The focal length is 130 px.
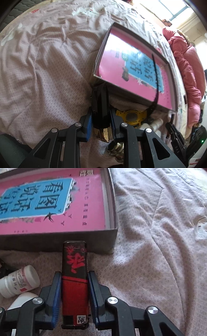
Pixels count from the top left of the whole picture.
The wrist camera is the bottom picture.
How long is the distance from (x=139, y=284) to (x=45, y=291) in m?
0.094

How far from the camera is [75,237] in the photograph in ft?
0.420

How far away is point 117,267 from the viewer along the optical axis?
0.136 metres

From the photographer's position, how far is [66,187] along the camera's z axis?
0.216 m

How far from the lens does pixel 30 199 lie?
0.198 metres

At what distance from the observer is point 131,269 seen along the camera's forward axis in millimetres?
139

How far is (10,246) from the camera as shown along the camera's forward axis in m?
0.139

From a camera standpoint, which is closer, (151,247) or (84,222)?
(151,247)

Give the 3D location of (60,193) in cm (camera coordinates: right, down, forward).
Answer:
(-7.1, -10.1, 20.6)

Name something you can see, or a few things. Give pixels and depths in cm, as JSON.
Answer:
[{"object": "red lighter", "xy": [75, 280], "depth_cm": 10.4}]

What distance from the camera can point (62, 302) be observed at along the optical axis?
9.8 centimetres

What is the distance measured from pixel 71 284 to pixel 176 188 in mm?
259

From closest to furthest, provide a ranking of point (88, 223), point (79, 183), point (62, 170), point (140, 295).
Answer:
point (140, 295) → point (88, 223) → point (79, 183) → point (62, 170)

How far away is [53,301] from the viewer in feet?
0.244

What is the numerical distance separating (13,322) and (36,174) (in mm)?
326

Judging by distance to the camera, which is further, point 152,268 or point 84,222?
point 84,222

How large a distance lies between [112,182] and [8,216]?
178 mm

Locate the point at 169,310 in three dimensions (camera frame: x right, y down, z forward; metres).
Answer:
(0.075, 0.065, 0.124)
